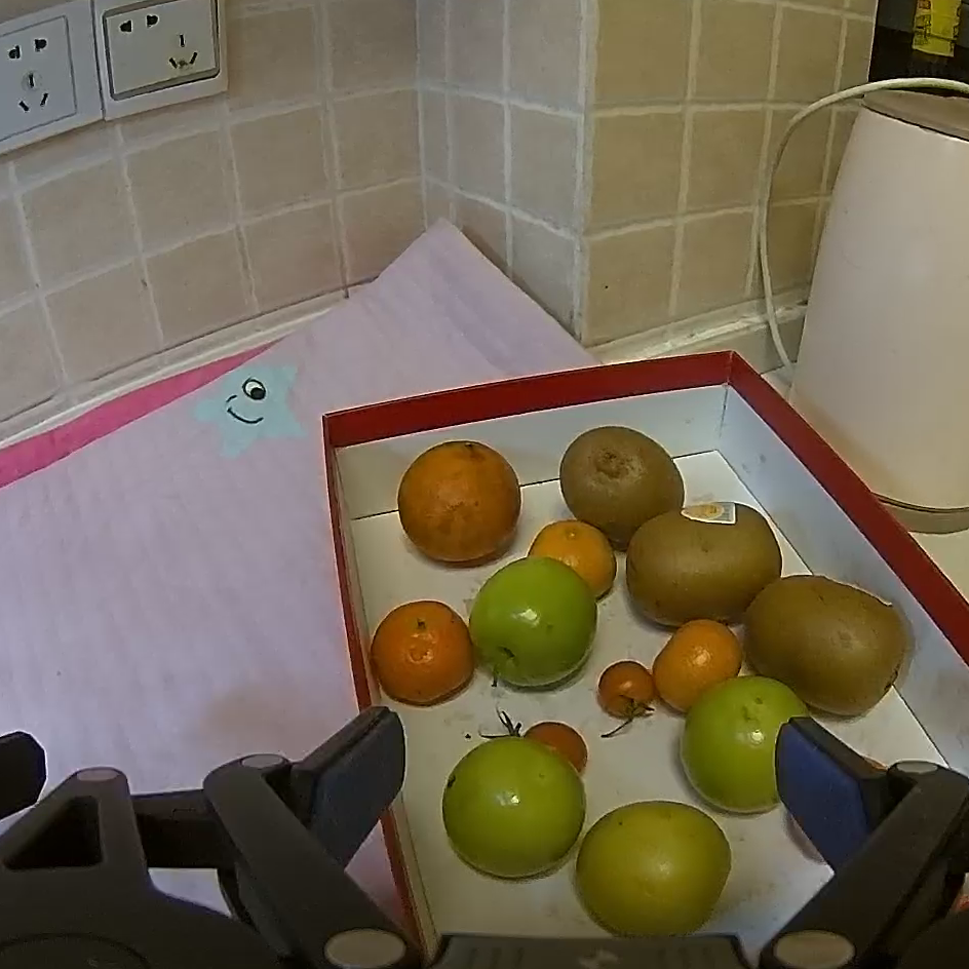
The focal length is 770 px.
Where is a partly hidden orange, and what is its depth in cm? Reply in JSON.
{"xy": [422, 650], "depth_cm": 29.3}
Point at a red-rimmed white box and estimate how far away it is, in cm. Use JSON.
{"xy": [963, 705], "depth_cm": 27.2}
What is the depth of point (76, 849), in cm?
7.0
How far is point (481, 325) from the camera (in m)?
0.458
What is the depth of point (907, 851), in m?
0.071
